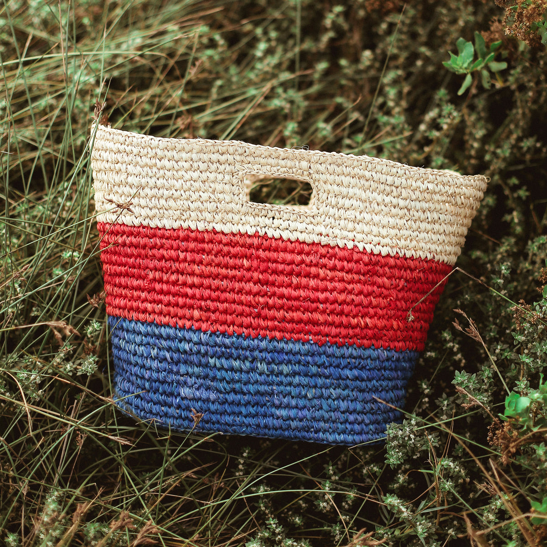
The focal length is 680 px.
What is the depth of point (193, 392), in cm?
75.5
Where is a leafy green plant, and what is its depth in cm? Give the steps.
Position in the image: (474, 63)
Edges: (446, 68), (503, 60)
Apparent span = sqrt((503 - 446)**2 + (68 - 60)**2) = 58 px
Real span ~ 7.3 cm
Distance from the camera = focal length * real span / apparent span = 680 * 7.3 / 58 = 85.6 cm
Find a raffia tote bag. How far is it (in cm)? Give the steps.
Position in the image: (270, 284)
Edges: (103, 268), (439, 292)
Apparent span = sqrt((439 - 103)**2 + (292 - 268)**2) = 337 px
Real span ~ 37.3 cm
Distance from the camera = focal length * real span / apparent span = 680 * 37.3 / 337 = 75.3 cm
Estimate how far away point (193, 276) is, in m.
0.751
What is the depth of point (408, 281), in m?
0.766
